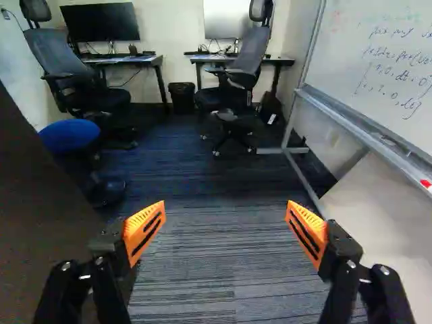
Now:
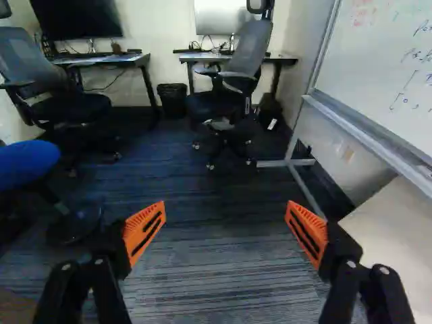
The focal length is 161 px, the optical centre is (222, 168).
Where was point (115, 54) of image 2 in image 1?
[132, 55]
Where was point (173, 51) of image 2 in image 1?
[184, 53]
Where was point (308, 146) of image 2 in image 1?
[303, 137]
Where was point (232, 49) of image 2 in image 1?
[236, 51]
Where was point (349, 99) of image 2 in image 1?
[329, 89]
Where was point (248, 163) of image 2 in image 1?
[249, 150]
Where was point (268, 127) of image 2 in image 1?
[269, 122]
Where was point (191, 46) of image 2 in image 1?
[200, 48]
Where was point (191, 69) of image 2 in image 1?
[199, 69]
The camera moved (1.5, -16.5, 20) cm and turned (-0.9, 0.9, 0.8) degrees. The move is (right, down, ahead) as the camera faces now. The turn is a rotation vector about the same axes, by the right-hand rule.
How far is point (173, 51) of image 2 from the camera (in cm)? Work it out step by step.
In image 1: (184, 53)
Lens distortion: small
With the camera's turn undone = (184, 53) rotated by (0.9, -0.9, -0.8) degrees = (179, 49)
Shift in x = 179 - 173 = 6 px, too small to triangulate
Depth by eye ≈ 184.7 cm
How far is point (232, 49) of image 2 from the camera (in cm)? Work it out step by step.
In image 1: (236, 51)
Lens distortion: small
With the camera's turn undone = (236, 51) rotated by (0.9, -0.9, -0.8) degrees = (232, 47)
Shift in y = 47 - 49 = -2 px, too small to triangulate
Depth by eye ≈ 189.7 cm
